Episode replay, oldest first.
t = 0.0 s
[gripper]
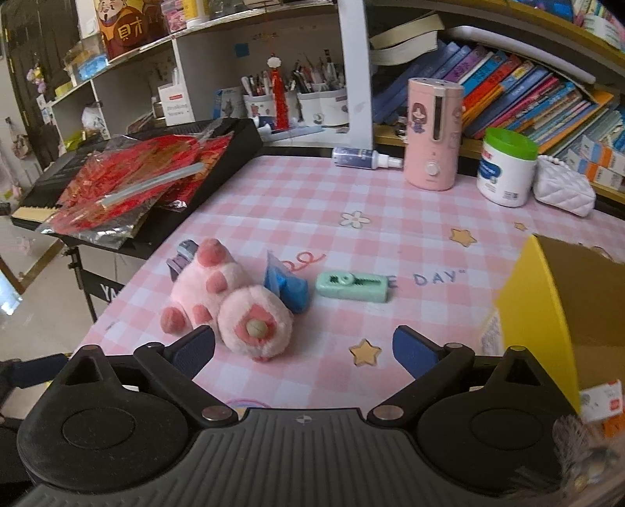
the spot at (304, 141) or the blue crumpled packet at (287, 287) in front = The blue crumpled packet at (287, 287)
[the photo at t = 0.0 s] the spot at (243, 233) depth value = 38.4 cm
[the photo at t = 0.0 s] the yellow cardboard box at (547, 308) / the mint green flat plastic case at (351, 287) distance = 18.1 cm
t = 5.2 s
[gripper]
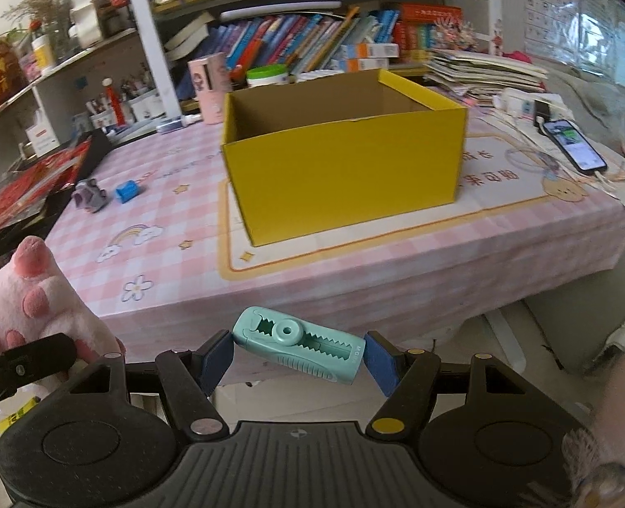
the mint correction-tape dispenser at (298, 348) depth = 13.0 cm
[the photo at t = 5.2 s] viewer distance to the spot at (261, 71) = 60.0 cm
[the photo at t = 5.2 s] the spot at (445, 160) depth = 30.2 cm
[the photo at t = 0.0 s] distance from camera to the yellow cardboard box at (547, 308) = 11.7 cm
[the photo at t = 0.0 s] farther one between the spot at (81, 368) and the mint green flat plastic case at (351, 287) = The mint green flat plastic case at (351, 287)
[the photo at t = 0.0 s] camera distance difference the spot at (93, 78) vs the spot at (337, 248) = 27.9 cm
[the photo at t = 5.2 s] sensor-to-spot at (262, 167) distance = 26.5 cm
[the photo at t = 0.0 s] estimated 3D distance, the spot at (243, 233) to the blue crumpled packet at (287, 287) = 15.4 cm
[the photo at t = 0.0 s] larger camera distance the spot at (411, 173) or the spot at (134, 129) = The spot at (134, 129)
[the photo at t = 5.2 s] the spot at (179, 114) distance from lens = 69.3 cm
